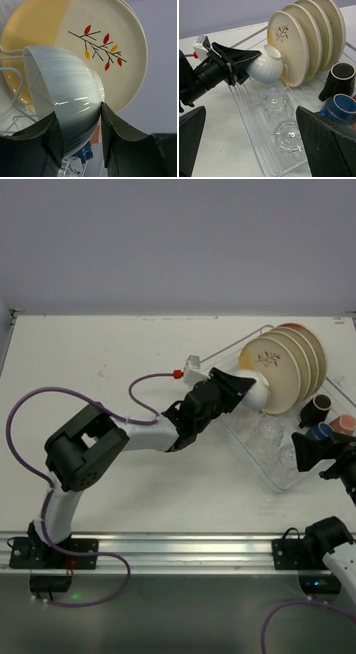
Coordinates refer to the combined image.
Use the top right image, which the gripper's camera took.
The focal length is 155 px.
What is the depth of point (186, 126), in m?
0.107
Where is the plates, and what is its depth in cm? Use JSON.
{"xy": [306, 36], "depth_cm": 34.8}
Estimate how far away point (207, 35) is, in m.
0.859
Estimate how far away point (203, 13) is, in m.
0.799
